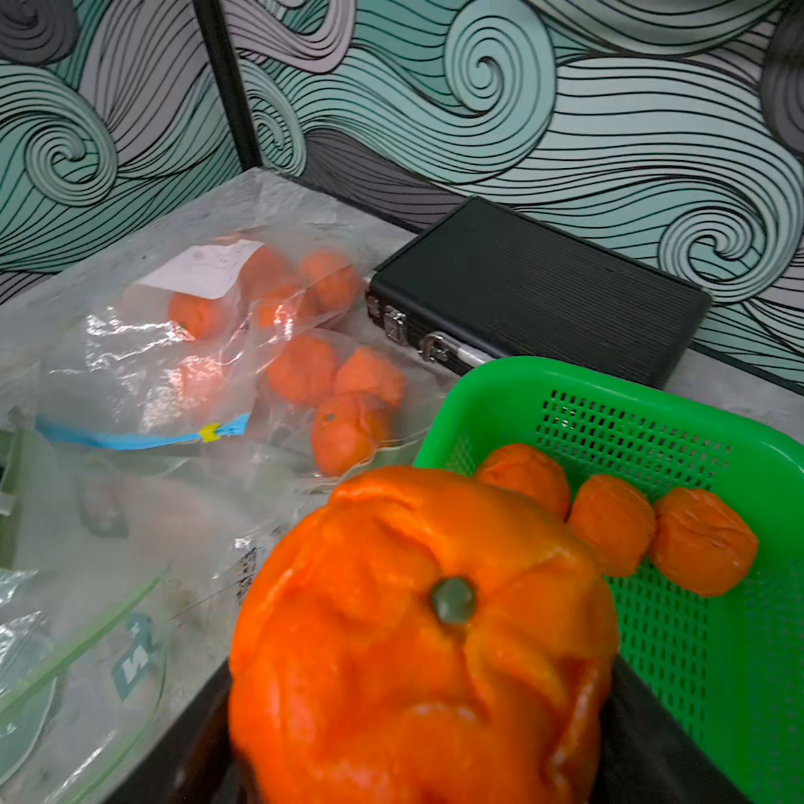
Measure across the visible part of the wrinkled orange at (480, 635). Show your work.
Real size ≈ 6.2 cm
Edges: (234, 635), (617, 635)
Apparent size = 617 - 234 = 383 px
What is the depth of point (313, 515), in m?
0.08
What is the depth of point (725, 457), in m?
0.32
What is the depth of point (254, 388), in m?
0.39
